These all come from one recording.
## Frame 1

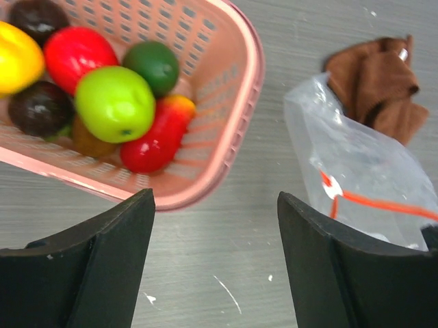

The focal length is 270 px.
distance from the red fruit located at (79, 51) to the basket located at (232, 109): 186mm.
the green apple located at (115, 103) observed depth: 257mm.
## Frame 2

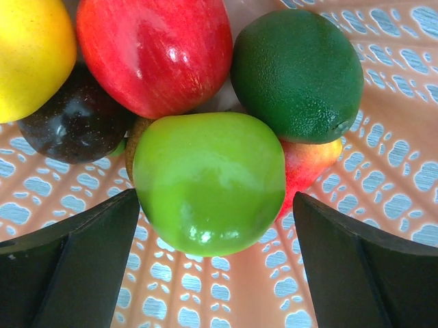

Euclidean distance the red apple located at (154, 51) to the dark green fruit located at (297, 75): 70mm.
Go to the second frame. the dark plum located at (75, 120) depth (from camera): 150mm.
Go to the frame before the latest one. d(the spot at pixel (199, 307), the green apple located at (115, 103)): 320mm.
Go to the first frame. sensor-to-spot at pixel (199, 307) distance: 403mm.
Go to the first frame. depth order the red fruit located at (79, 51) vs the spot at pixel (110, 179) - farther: The red fruit located at (79, 51).
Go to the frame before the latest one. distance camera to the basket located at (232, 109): 235mm.
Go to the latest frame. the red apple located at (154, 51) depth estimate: 123mm.
